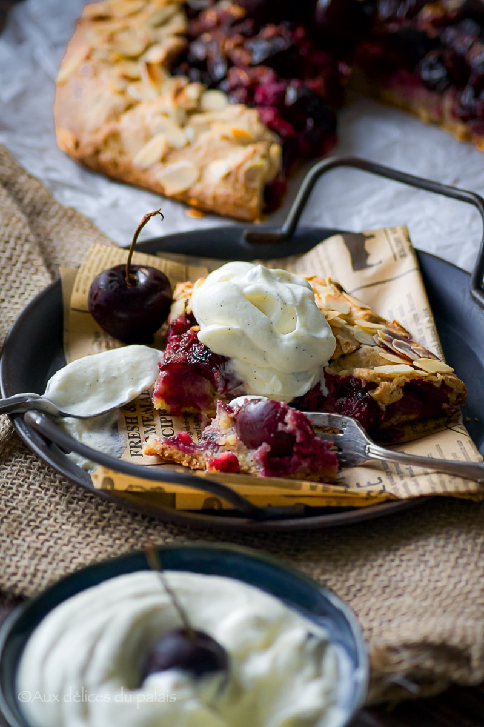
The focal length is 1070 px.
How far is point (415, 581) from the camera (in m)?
0.287
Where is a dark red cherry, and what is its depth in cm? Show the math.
Pixel: (130, 298)
Edges: (123, 340), (149, 212)
Apparent size = √((149 - 123)² + (340 - 212)²) = 131 px
Actual size ≈ 4.4 cm
Distance = focal length × actual size / apparent size = 1070 × 4.4 / 131 = 35.9 cm
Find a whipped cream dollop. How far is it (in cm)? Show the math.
Pixel: (265, 328)
Edges: (209, 275), (323, 379)
Apparent size = √((323 - 209)² + (379 - 275)²) = 154 px
Actual size ≈ 4.7 cm
Distance = focal length × actual size / apparent size = 1070 × 4.7 / 154 = 32.7 cm
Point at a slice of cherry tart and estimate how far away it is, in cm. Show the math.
Pixel: (349, 374)
Edges: (164, 357), (463, 383)
Apparent size = √((463 - 164)² + (383 - 357)²) = 300 px
Actual size ≈ 9.4 cm
Distance = focal length × actual size / apparent size = 1070 × 9.4 / 300 = 33.5 cm
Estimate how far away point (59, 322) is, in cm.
36.5
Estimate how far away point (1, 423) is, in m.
0.328
